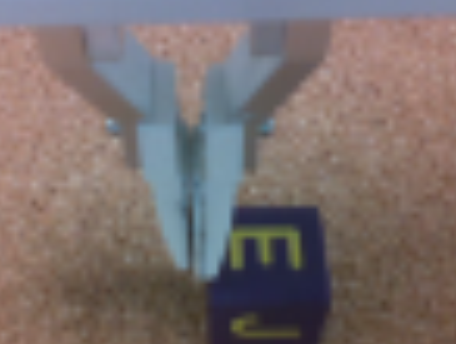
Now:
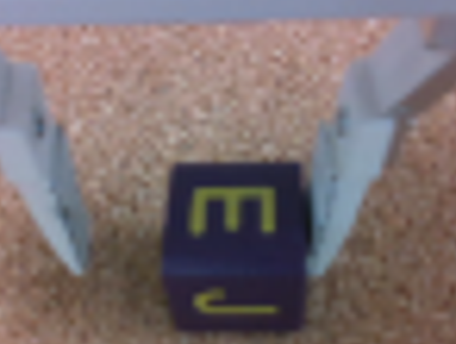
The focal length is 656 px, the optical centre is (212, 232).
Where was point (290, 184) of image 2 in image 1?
moved
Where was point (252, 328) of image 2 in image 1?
out of view
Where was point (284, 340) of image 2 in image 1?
out of view
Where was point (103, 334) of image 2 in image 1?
out of view
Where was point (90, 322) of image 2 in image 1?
out of view
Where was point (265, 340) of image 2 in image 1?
out of view
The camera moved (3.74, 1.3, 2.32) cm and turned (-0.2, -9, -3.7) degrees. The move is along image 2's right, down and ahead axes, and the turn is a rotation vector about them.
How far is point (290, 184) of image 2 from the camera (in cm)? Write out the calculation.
Same point in image 1: it moved, so can't triangulate
Depth by eye ≈ 17.7 cm
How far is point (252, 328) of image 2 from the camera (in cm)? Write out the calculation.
Same point in image 1: out of view, so can't triangulate
Depth by eye ≈ 18.1 cm
